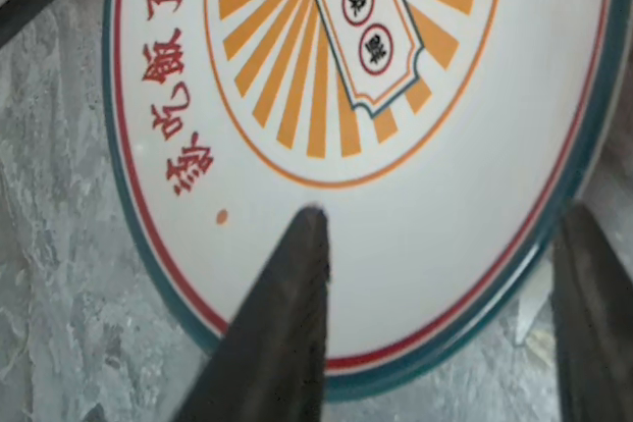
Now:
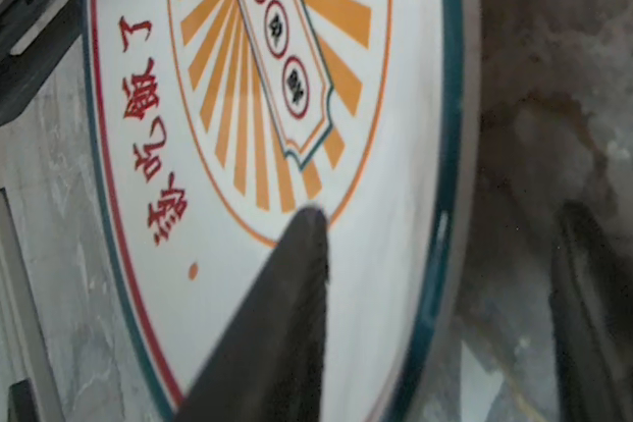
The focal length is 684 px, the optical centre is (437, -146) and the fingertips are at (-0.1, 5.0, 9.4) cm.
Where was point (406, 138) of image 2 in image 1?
[515, 82]
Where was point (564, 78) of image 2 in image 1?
out of view
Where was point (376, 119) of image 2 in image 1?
[471, 72]
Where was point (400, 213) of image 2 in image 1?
[495, 148]
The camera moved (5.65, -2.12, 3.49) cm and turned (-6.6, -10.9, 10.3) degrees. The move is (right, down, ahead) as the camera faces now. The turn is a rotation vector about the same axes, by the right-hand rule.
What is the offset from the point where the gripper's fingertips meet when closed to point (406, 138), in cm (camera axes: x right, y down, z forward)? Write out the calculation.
In image 1: (515, 82)
Lens distortion: small
Without the rotation = (515, 82) rotated by (6.6, 10.9, -10.3) degrees = (680, -24)
Disparity in x = 680 - 406 = 274 px
Pixels from centre = 680 - 437 = 243 px
Depth = (focal length * move right - pixels from centre * move ahead) / disparity = (684 * 5.65 - 243 * 3.49) / 274 = (3864.6 - 848.07) / 274 = 3016.53 / 274 = 11.0 cm
Right of the camera: about -0.5 cm
Down from the camera: about 4.3 cm
From the fingertips = (right, down, depth) - fingertips = (-0.5, 4.3, 11.0) - (-0.1, 5.0, 9.4) = (-0.4, -0.7, 1.6) cm
Would the fingertips close on that exact spot? no
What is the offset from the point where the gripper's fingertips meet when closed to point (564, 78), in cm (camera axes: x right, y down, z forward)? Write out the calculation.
In image 1: out of view, so can't triangulate
Depth: about 9.9 cm
Right of the camera: about 1.8 cm
Down from the camera: about 3.1 cm
From the fingertips = (right, down, depth) - fingertips = (1.8, 3.1, 9.9) - (-0.1, 5.0, 9.4) = (1.9, -1.9, 0.5) cm
Would the fingertips close on that exact spot? maybe
